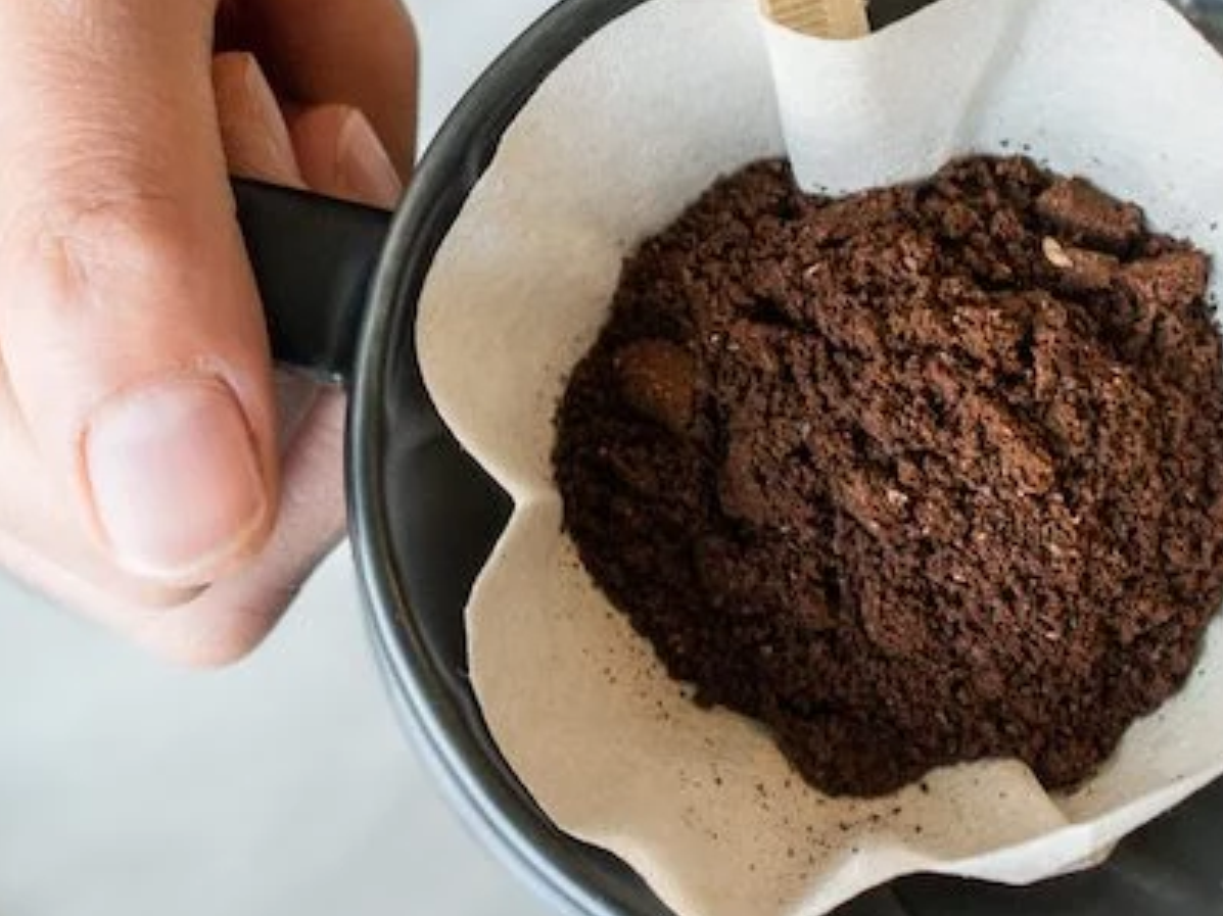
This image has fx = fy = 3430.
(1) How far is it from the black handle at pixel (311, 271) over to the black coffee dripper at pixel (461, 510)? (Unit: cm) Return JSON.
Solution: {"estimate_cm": 3.0}
